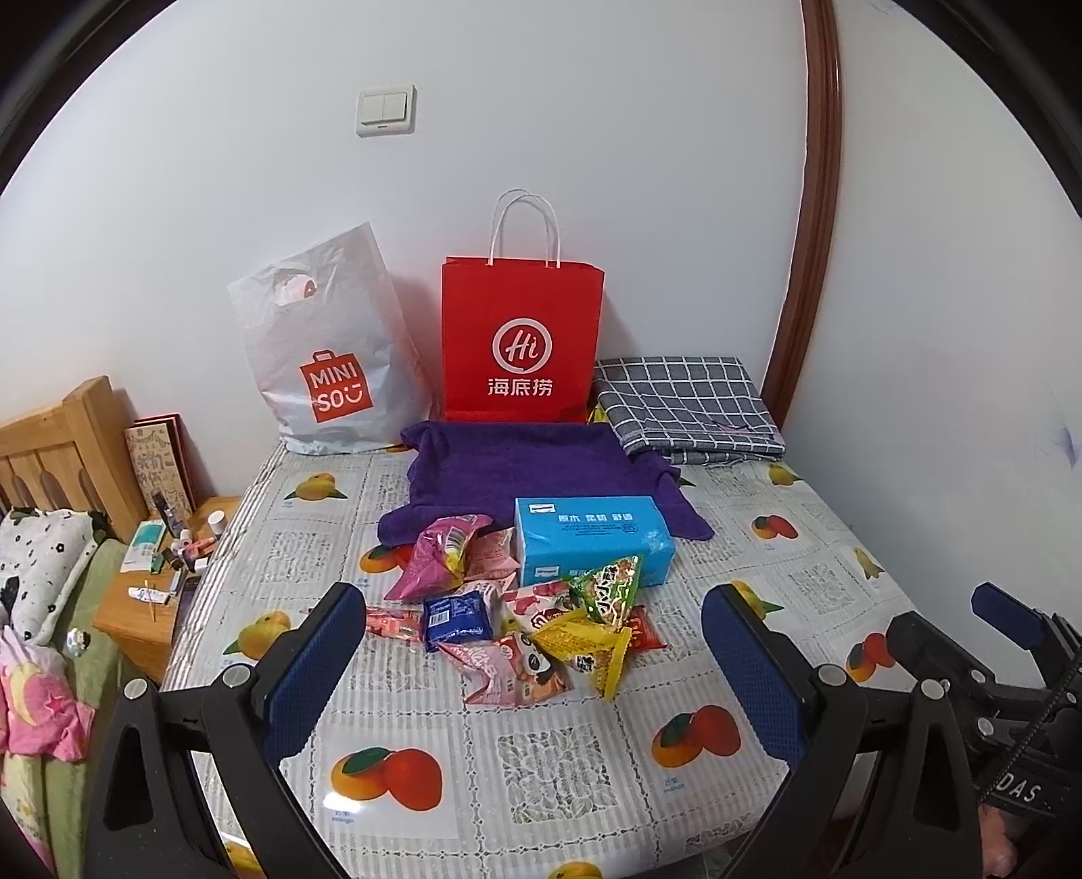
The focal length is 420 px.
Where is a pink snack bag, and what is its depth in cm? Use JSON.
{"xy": [437, 562], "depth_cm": 36.7}
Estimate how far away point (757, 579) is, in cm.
43.1
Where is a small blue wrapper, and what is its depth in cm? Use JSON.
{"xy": [452, 618], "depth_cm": 34.3}
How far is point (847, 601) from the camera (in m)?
0.39
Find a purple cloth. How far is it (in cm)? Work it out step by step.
Pixel: (467, 468)
Opposite edges: (409, 483), (678, 478)
Apparent size = sqrt((678 - 409)^2 + (483 - 478)^2) = 269 px
Physical size: about 34.7 cm
Depth = focal length * physical size / apparent size = 420 * 34.7 / 269 = 54.2 cm
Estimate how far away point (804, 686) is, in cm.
6.1
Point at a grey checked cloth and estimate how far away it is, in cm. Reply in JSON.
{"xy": [696, 410], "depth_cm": 69.0}
